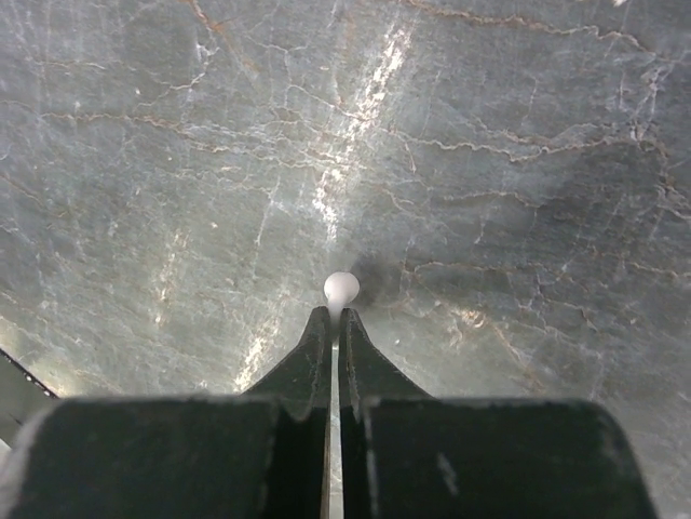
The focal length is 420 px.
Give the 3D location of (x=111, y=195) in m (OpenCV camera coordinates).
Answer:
(-0.113, -0.032, 0.204)

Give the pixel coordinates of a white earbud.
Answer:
(341, 287)

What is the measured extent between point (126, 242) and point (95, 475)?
205 mm

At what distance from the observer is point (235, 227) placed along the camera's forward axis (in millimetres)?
180

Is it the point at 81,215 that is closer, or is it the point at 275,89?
the point at 275,89

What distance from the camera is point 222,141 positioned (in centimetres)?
16.6

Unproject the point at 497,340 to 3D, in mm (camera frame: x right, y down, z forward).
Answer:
(55, 28, 150)

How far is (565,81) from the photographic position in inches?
4.47

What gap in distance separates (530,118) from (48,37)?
0.662 ft

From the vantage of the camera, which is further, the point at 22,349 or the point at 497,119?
the point at 22,349

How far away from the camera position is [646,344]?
130 mm

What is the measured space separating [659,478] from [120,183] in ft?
0.813

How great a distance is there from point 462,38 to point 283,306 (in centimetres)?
12.2

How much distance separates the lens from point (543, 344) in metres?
0.144

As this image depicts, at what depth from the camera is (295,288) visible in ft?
0.586

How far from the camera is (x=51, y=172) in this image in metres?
0.217

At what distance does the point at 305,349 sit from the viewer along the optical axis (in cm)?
10.5

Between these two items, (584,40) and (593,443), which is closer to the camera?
(593,443)
